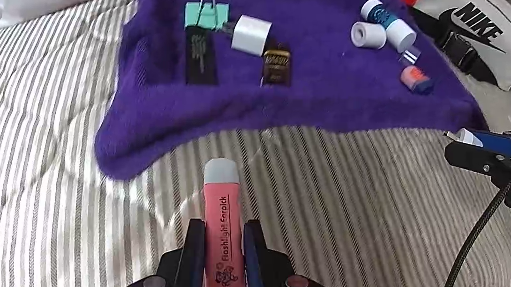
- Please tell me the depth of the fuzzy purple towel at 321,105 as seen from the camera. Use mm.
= 192
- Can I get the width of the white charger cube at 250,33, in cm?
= 2.9
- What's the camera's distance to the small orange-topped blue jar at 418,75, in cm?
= 24.4
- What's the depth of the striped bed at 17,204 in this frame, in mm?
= 156
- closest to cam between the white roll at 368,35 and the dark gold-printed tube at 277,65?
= dark gold-printed tube
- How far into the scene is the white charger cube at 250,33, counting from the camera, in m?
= 0.228
